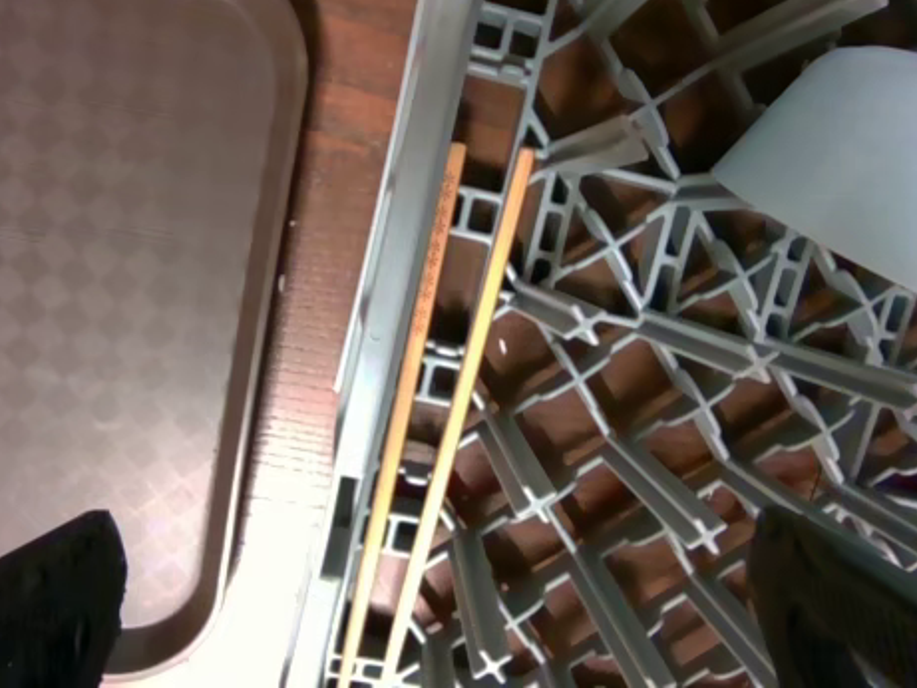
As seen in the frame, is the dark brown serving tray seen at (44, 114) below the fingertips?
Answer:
No.
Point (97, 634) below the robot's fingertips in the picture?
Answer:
Yes.
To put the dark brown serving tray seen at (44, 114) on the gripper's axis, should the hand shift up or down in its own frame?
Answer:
Go up.
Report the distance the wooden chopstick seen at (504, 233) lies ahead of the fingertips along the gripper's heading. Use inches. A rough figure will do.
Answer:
7 in.
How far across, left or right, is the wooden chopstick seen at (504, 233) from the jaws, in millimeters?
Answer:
Just about 30 mm right.
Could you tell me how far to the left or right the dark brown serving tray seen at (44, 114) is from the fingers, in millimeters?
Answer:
Around 148 mm left.
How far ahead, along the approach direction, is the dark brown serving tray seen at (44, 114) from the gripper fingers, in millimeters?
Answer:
That'd be 188 mm.
